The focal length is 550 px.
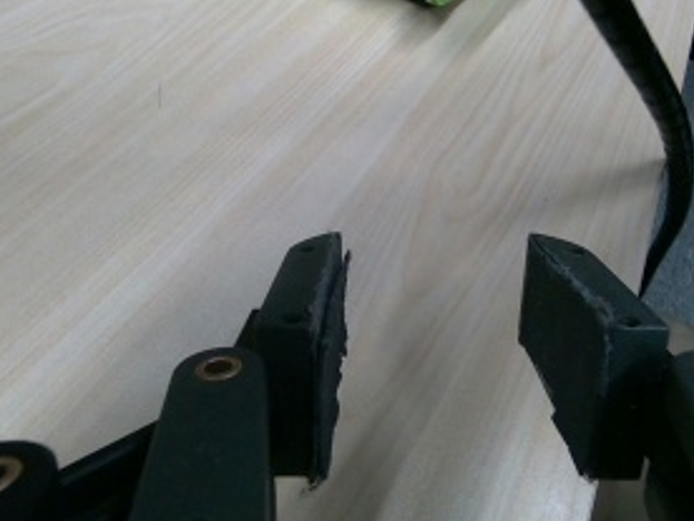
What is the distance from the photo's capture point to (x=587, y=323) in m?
0.077

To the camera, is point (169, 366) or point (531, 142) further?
point (531, 142)

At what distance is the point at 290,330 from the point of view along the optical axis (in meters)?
0.075

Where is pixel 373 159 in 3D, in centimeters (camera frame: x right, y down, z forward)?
(1.1, -3.9, 21.0)

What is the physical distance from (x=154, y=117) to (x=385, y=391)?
0.137 metres

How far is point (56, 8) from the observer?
0.813ft

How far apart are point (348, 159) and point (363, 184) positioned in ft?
0.045

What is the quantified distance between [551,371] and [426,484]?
0.067m

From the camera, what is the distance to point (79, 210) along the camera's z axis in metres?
0.186

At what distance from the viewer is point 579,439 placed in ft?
0.261

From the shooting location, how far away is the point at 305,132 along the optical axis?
8.48 inches

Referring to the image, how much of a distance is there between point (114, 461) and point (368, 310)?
110 millimetres

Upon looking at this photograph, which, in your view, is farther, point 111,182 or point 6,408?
point 111,182

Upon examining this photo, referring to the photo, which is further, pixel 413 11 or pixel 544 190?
pixel 413 11

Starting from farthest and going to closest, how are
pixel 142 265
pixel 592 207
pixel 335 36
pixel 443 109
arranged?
pixel 335 36, pixel 443 109, pixel 592 207, pixel 142 265

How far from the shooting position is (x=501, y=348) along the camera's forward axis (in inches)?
6.57

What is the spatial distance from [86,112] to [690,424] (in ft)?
0.715

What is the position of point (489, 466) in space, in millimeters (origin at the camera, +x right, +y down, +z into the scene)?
(39, 56, 146)

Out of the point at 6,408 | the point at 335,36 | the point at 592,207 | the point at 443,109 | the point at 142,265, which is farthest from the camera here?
the point at 335,36

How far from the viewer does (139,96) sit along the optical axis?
0.719 feet

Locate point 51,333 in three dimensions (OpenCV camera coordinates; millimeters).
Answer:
(-83, 20, 160)

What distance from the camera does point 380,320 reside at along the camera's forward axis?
0.558 ft

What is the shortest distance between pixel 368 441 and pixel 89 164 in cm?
13.5
